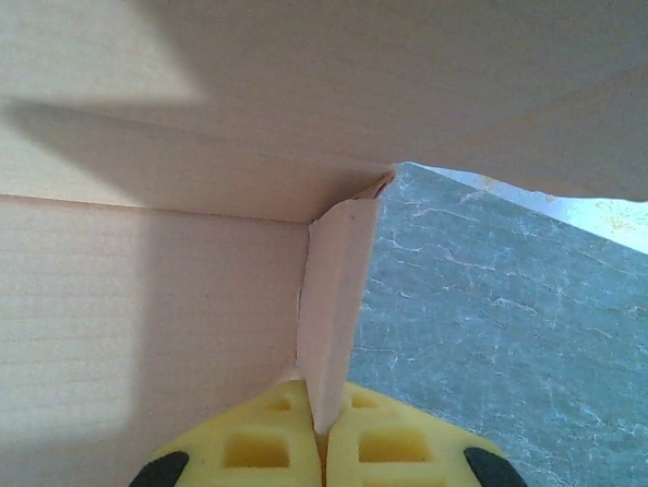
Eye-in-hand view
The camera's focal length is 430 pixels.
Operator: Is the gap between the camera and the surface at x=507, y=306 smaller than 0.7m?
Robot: Yes.
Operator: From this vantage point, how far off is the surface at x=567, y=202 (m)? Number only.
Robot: 0.479
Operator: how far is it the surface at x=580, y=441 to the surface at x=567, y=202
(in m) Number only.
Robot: 0.264
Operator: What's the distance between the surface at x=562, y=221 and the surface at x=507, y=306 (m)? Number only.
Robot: 0.157
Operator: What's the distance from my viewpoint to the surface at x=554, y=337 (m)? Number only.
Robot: 0.384
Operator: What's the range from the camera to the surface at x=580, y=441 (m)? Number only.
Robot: 0.321
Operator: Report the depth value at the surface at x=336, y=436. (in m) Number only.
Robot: 0.068
